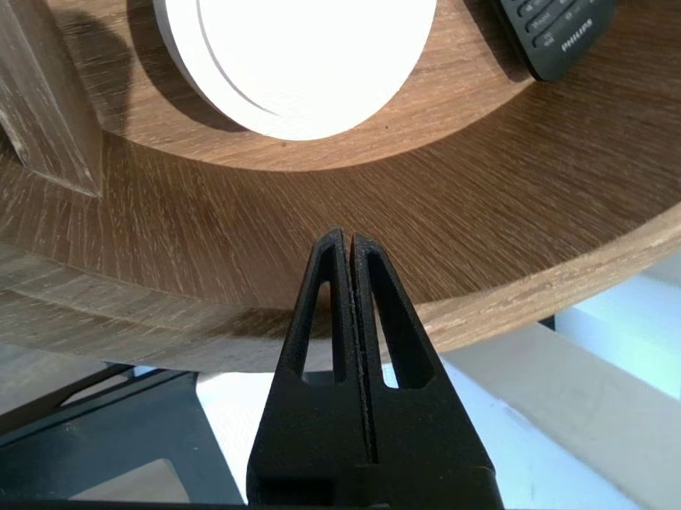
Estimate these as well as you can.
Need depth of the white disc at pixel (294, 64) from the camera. 13 cm
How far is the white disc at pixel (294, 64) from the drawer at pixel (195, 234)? 6 cm
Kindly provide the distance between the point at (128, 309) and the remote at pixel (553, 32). 21 cm
